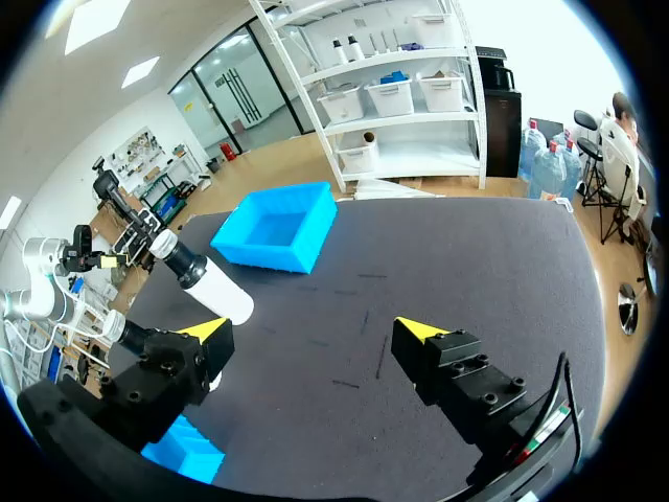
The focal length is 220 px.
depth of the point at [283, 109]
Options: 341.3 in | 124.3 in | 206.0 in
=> 124.3 in
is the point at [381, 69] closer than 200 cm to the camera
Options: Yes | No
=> Yes
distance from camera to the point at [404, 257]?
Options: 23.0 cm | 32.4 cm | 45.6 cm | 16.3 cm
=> 32.4 cm
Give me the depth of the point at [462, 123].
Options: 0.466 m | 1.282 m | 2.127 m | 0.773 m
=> 1.282 m
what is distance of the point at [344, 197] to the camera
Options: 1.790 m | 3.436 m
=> 1.790 m
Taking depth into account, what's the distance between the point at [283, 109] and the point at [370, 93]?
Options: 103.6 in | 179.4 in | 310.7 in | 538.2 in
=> 103.6 in
